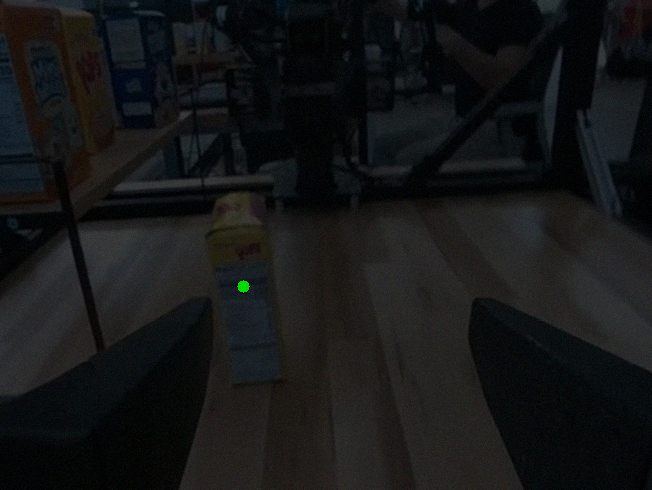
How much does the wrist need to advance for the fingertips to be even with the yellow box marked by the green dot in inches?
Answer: Close to 8.6 inches.
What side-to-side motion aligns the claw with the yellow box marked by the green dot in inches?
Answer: Roughly 2.0 inches left.
